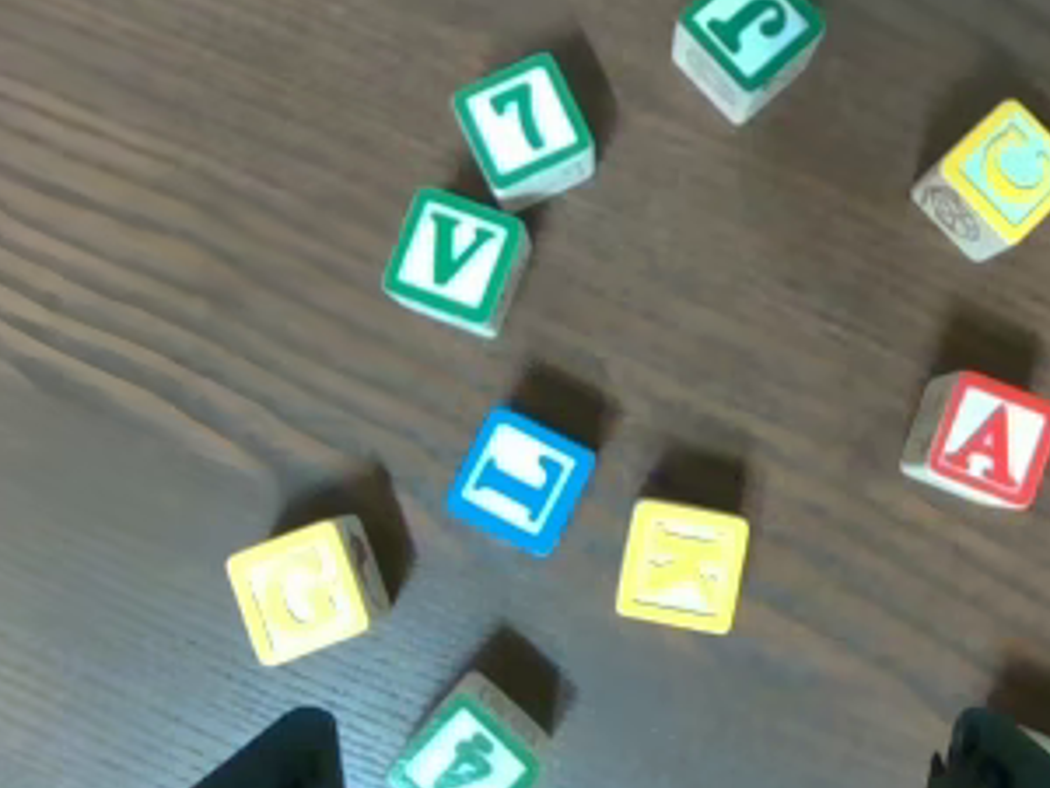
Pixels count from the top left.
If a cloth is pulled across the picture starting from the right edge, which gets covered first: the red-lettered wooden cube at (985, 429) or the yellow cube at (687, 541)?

the red-lettered wooden cube

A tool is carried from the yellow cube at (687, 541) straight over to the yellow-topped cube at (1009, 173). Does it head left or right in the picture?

right

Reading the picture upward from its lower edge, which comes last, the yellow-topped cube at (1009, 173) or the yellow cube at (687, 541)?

the yellow-topped cube

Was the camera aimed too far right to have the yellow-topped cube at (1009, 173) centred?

no

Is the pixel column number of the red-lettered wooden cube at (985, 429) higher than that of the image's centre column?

yes

